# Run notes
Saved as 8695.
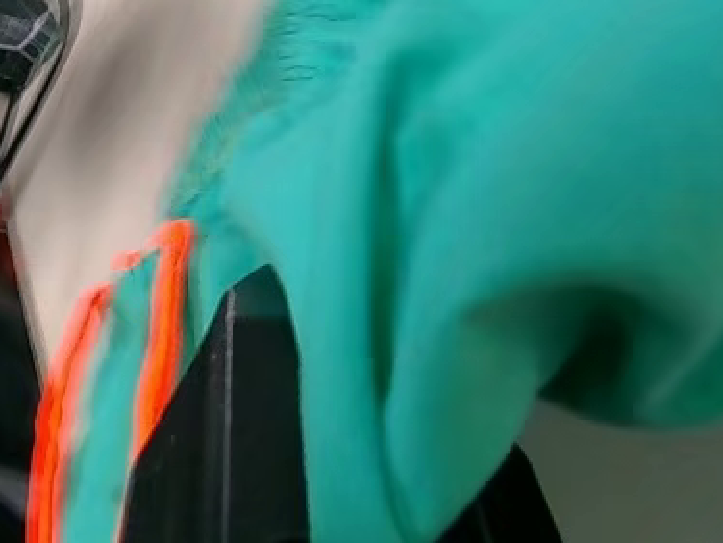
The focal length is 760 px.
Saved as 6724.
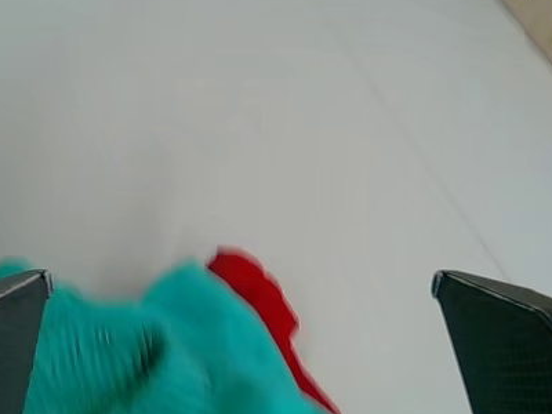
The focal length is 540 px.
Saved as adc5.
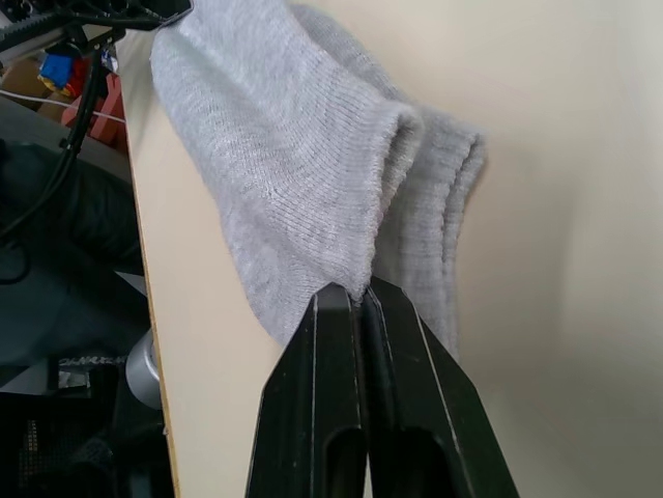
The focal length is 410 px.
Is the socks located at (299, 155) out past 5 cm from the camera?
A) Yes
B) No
A) Yes
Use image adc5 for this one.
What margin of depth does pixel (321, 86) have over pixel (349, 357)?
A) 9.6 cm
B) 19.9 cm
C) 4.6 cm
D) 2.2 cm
C) 4.6 cm
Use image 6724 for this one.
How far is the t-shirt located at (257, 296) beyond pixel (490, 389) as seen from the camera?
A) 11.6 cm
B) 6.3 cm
A) 11.6 cm
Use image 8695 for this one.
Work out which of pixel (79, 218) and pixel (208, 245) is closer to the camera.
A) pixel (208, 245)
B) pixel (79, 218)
A) pixel (208, 245)
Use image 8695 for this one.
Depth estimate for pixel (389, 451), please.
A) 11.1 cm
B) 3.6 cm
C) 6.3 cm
C) 6.3 cm
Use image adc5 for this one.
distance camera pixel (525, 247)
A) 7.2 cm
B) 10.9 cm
B) 10.9 cm
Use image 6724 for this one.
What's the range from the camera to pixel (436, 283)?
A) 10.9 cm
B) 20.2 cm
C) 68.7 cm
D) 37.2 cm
A) 10.9 cm
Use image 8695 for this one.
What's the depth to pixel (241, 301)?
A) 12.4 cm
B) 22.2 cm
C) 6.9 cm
C) 6.9 cm
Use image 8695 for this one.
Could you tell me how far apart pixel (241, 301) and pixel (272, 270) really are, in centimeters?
0.5 cm.
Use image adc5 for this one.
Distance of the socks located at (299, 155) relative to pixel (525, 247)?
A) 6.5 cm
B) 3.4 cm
A) 6.5 cm
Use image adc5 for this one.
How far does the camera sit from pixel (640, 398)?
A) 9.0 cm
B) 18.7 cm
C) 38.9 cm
A) 9.0 cm
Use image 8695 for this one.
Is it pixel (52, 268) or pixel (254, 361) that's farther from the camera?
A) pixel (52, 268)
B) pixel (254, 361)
A) pixel (52, 268)
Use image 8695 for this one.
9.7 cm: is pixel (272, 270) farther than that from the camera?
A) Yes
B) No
B) No
